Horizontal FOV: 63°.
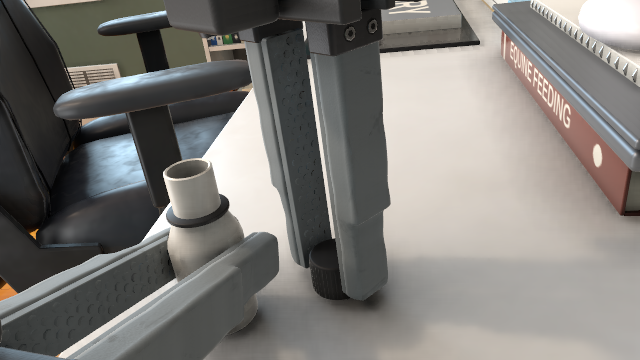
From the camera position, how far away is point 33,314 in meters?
0.14

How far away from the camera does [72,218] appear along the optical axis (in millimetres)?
790

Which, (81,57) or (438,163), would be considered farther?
(81,57)

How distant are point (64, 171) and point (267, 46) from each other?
3.203 feet

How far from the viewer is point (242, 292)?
6.57 inches

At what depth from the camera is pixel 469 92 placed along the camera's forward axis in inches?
16.62

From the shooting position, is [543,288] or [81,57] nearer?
[543,288]

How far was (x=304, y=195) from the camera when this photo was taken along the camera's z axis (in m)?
0.21

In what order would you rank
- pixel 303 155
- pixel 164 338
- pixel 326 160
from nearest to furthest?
pixel 164 338
pixel 326 160
pixel 303 155

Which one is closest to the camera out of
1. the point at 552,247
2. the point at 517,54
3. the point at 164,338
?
the point at 164,338

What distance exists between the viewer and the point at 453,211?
0.873ft

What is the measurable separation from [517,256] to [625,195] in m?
0.06

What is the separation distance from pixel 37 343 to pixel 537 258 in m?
0.19

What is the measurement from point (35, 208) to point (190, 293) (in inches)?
28.96

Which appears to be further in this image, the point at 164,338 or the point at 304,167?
the point at 304,167

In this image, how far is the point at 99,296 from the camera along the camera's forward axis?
0.539 feet

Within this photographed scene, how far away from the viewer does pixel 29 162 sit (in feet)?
2.44

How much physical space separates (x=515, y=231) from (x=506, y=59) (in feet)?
0.94

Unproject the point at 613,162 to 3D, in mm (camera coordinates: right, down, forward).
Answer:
(142, -8, 250)

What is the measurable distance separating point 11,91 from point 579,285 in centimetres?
93.8

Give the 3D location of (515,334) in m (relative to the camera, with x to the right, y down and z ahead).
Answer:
(0.071, 0.056, 0.188)

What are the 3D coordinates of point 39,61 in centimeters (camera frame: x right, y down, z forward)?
(-56.4, -23.8, 104.2)

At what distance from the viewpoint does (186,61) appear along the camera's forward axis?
219.6 centimetres
